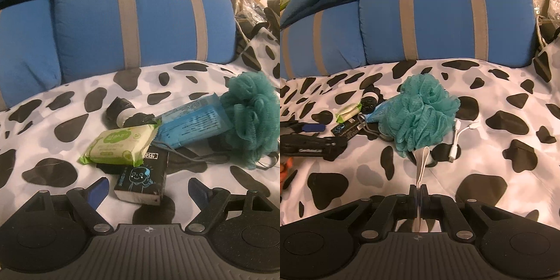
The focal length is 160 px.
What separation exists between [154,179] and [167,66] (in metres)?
0.343

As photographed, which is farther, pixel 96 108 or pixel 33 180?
pixel 96 108

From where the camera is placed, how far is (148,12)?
0.319m

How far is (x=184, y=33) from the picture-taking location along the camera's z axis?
0.369 m

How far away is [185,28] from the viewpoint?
0.361 meters

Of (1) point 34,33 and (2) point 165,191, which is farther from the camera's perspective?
(1) point 34,33

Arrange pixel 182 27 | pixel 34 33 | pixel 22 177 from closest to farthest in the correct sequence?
pixel 22 177 → pixel 34 33 → pixel 182 27

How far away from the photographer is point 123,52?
364 mm

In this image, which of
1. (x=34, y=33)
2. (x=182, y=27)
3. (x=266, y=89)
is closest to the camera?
(x=266, y=89)

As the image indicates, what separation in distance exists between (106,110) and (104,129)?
0.044 metres

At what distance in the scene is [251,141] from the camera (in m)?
0.148

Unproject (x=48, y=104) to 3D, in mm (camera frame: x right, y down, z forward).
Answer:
(-203, -79, 308)

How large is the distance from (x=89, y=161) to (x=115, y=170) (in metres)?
0.040

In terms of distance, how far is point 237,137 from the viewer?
16.8cm

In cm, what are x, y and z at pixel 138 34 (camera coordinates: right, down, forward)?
(-0.9, -27.0, 34.5)

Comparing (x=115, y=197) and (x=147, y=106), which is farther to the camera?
(x=147, y=106)

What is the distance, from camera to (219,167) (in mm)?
189

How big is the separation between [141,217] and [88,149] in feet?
0.379

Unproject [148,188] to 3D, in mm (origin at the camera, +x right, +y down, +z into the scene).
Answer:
(9, 48, 154)

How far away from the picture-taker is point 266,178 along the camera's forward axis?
0.166 metres

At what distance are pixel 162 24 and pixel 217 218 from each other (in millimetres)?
447

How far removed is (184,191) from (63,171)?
15.9 centimetres

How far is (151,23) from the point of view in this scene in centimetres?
33.7
